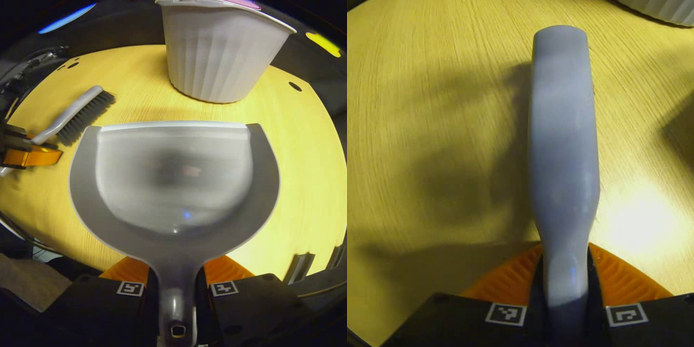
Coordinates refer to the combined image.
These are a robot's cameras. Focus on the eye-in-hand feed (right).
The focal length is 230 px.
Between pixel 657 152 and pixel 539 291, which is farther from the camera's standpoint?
pixel 657 152

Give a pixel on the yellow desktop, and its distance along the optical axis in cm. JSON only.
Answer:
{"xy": [398, 123], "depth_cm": 17.0}

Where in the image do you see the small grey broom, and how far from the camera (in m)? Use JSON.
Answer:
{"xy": [564, 145], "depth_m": 0.087}

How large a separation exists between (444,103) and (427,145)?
0.039m

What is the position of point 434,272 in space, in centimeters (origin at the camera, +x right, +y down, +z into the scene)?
(-7.5, 9.4, 16.1)

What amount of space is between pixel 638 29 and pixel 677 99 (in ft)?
0.298

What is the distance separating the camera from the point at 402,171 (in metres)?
0.168

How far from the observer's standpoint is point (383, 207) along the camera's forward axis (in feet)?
0.556

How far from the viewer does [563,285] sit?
82mm

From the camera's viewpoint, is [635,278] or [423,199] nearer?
[635,278]

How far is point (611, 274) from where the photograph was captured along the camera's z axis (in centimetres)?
9.0

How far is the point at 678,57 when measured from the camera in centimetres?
14.3

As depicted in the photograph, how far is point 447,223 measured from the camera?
0.527ft

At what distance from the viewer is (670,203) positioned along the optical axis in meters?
0.140

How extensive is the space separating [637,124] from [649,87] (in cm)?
4.1

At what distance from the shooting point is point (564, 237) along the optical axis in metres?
0.086

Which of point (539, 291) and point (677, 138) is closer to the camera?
point (539, 291)

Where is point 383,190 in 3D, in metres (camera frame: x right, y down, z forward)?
(-0.121, 0.020, 0.170)

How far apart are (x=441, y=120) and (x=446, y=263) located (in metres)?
0.126
